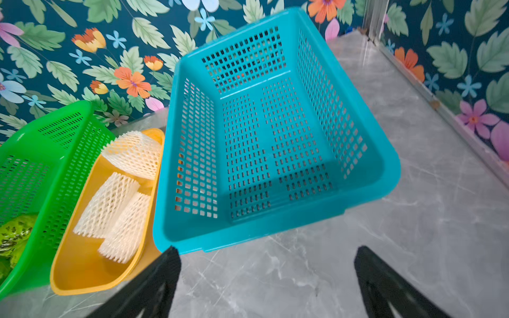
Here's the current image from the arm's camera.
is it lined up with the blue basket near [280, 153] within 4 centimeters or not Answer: no
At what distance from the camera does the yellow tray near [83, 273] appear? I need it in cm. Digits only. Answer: 28.5
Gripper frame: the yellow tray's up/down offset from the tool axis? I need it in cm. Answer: down: 19.7
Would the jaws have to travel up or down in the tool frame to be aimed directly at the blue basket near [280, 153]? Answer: down
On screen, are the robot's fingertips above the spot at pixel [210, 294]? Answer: yes
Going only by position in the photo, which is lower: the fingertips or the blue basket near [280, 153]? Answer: the fingertips
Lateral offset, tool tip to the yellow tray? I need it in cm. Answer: left: 28.7
